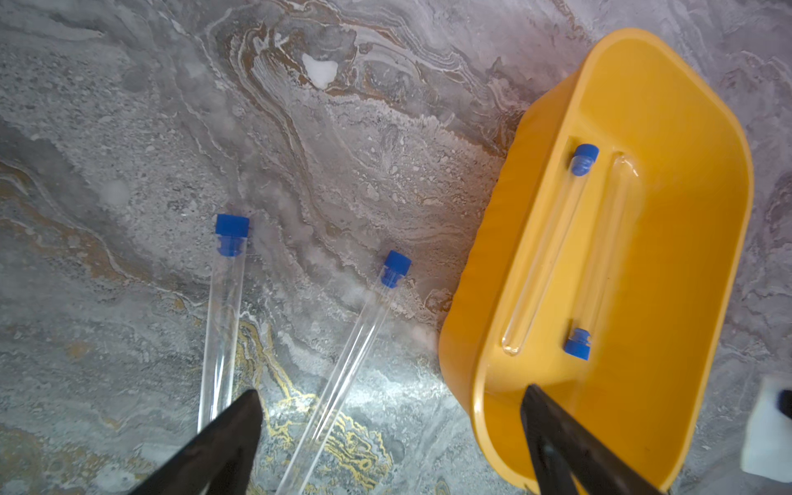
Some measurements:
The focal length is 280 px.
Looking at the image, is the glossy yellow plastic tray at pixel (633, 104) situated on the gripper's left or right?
Measured against the claw, the glossy yellow plastic tray at pixel (633, 104) lies right.
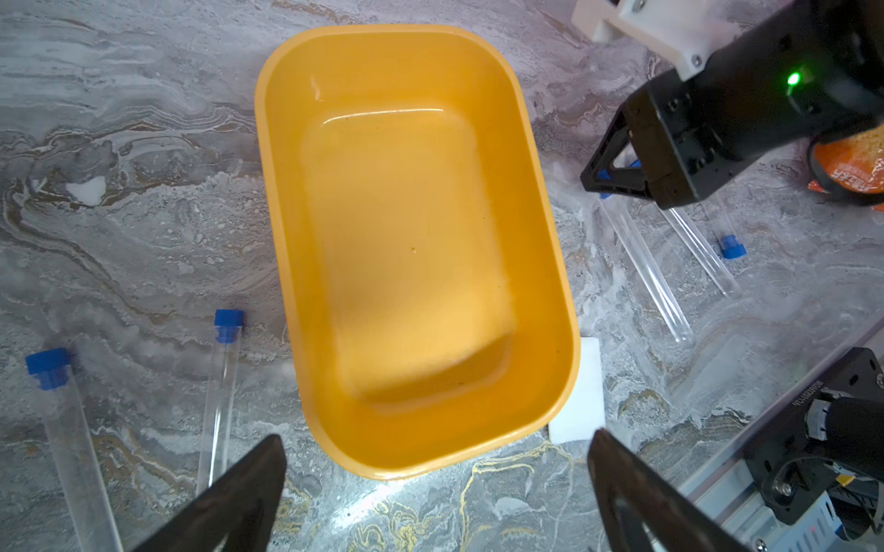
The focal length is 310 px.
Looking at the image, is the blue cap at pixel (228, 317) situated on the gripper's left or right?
Measured against the claw, the blue cap at pixel (228, 317) lies left.
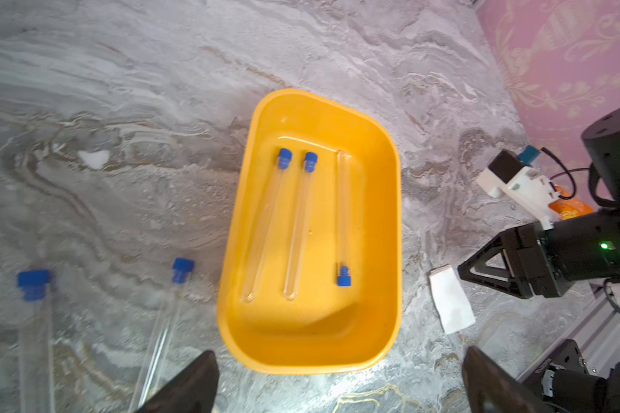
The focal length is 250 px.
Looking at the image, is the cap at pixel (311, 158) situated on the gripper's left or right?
Measured against the claw, the cap at pixel (311, 158) lies left.
